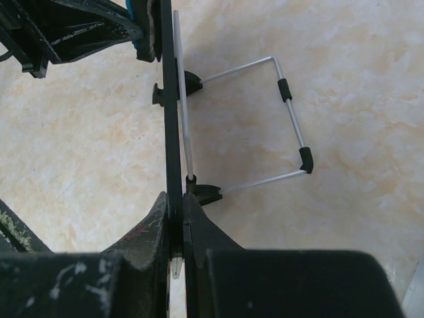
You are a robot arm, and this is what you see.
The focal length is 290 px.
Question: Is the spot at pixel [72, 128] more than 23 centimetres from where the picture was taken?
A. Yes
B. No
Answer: A.

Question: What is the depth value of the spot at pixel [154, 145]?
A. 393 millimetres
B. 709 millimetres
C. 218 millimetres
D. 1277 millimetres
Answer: A.

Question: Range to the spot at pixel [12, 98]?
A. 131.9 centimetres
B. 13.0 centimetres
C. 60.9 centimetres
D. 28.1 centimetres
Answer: C.

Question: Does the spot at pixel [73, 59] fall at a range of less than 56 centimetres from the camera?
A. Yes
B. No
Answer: A.

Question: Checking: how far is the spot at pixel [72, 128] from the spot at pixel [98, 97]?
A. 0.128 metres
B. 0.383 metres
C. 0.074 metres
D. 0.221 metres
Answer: C.

